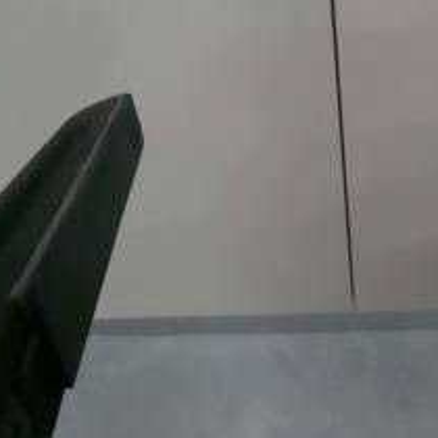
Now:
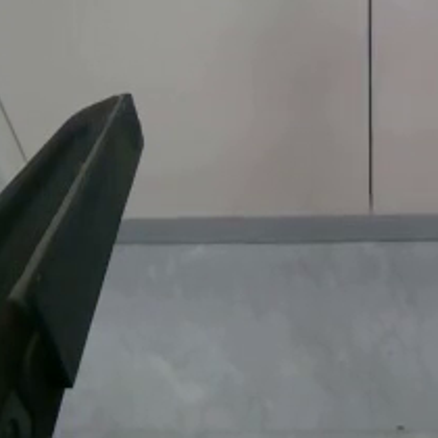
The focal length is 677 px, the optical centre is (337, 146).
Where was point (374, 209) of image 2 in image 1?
[356, 305]
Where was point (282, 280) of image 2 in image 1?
[257, 377]
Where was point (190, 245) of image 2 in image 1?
[155, 335]
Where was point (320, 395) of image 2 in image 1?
out of view
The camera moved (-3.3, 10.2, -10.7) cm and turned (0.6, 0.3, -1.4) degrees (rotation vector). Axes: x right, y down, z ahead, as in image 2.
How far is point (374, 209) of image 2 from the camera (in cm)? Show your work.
Match in image 1: (356, 305)
Lens distortion: small
Without the rotation = (356, 305) rotated by (-0.6, -0.3, 1.4) degrees = (349, 313)
Parallax in y = 313 - 209 = 104 px
Pixels from centre = 313 - 146 = 167 px
Depth = (focal length · move down - pixels from centre · move ahead) / parallax = (677 · 10.2 - 167 · (-10.7)) / 104 = (6905.4 - (-1786.9)) / 104 = 8692.3 / 104 = 83.6 cm
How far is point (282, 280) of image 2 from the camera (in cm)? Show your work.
Match in image 1: (257, 377)
Lens distortion: small
Without the rotation = (257, 377) rotated by (-0.6, -0.3, 1.4) degrees = (247, 383)
Parallax in y = 383 - 280 = 103 px
Pixels from centre = 383 - 146 = 237 px
Depth = (focal length · move down - pixels from centre · move ahead) / parallax = (677 · 10.2 - 237 · (-10.7)) / 103 = (6905.4 - (-2535.9)) / 103 = 9441.3 / 103 = 91.7 cm
